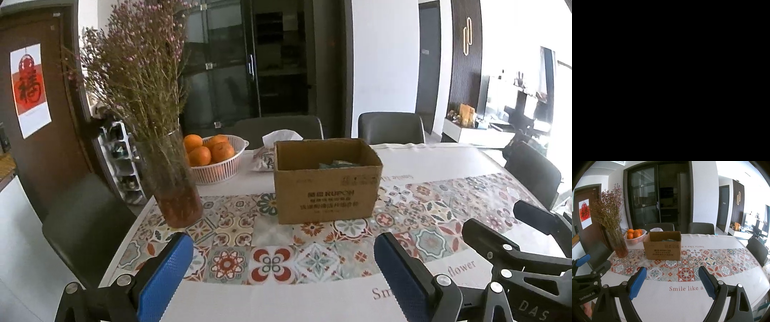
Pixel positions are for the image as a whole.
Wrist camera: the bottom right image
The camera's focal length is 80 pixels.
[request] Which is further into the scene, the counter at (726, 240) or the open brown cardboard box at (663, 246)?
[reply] the counter
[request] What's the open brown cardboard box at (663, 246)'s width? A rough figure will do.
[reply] 9 in
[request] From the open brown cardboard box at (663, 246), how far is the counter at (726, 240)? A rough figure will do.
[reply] 29 in
